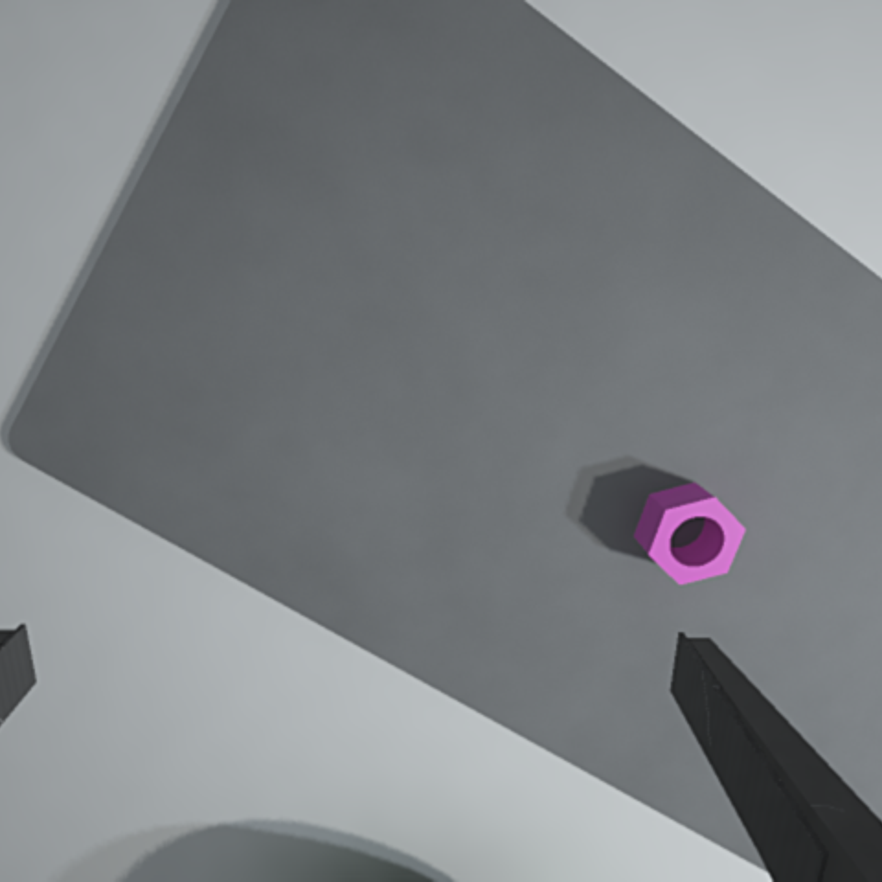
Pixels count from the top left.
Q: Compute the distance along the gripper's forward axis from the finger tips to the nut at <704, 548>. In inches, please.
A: 5.9
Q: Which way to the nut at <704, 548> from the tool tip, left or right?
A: right
